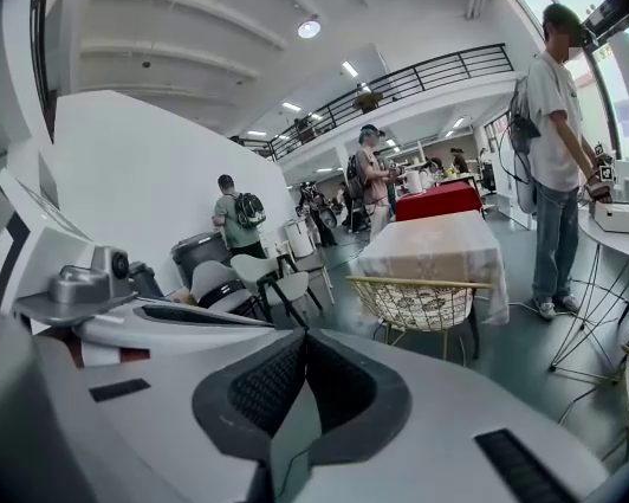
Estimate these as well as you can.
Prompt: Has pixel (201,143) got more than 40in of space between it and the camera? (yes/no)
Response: Yes.

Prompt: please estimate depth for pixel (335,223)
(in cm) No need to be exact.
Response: 355

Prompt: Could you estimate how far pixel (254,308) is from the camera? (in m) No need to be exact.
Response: 1.92

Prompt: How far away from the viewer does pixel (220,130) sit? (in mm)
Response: 4589

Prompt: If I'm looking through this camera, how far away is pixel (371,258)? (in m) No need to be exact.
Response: 0.84

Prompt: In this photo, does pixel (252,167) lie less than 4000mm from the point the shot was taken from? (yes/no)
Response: Yes.

